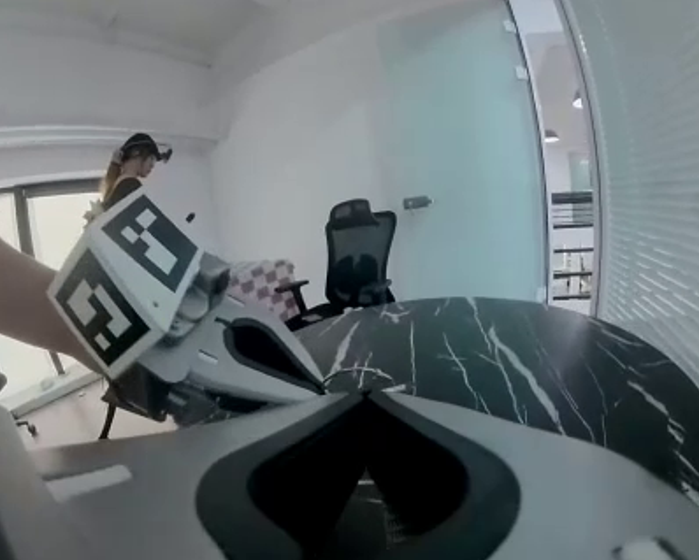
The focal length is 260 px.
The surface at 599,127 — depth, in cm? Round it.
About 47 cm.

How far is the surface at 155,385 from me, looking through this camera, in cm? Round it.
About 15 cm.

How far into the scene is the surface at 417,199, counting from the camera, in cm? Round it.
About 165 cm.

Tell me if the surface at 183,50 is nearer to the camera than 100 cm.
No.

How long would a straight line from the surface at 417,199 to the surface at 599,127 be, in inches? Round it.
About 48 in.

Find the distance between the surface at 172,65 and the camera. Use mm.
About 2074 mm.

